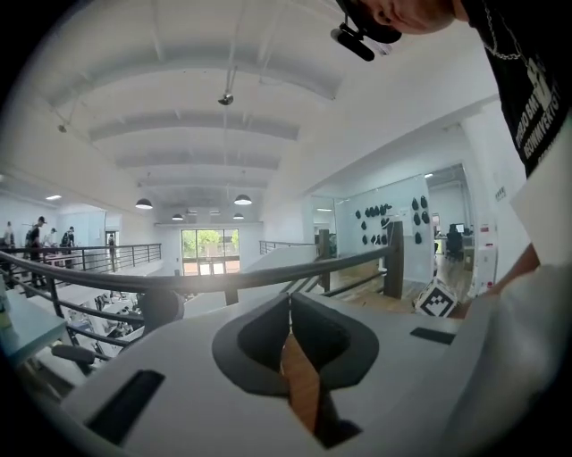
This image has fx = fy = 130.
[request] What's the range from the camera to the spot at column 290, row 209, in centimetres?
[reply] roughly 404.4 cm
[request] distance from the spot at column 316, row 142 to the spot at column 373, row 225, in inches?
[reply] roughly 101.8 in
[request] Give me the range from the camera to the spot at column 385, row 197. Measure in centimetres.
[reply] roughly 295.8 cm
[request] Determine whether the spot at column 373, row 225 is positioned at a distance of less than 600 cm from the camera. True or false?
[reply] true
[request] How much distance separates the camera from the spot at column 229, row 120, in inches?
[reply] roughly 91.7 in
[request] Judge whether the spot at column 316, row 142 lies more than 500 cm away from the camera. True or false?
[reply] false
